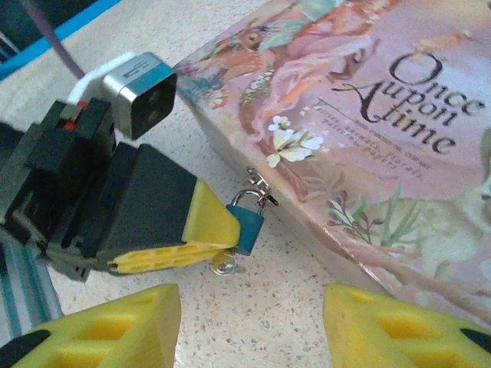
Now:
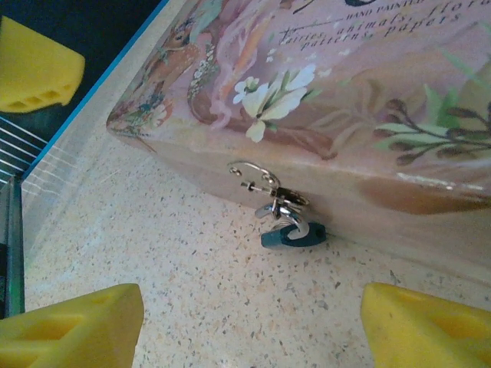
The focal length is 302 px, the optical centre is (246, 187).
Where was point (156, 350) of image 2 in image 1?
hidden
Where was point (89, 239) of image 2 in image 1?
hidden
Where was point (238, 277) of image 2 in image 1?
hidden
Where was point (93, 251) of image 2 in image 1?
hidden
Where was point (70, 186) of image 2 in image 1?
hidden
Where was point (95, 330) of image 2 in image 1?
on the gripper
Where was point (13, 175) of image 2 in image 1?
out of view
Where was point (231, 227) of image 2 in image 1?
hidden
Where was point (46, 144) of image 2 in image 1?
[17, 53]
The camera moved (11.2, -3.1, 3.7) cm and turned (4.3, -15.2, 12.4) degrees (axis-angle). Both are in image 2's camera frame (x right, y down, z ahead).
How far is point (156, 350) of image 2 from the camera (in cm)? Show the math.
Match in image 1: hidden, so can't triangulate
Depth ≈ 19.1 cm
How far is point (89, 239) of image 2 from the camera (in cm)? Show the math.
Match in image 1: hidden, so can't triangulate
Depth ≈ 30.5 cm
